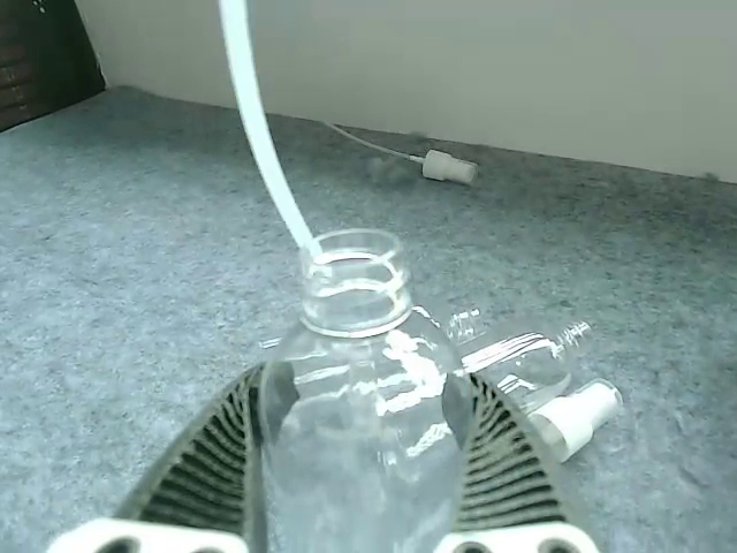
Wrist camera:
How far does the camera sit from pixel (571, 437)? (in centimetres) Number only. 21.4
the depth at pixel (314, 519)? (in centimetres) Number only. 10.4
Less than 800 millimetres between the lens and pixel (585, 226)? Yes
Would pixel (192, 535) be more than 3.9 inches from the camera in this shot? No
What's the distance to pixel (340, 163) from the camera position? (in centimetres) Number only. 46.7
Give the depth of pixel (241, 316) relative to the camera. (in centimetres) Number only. 31.3
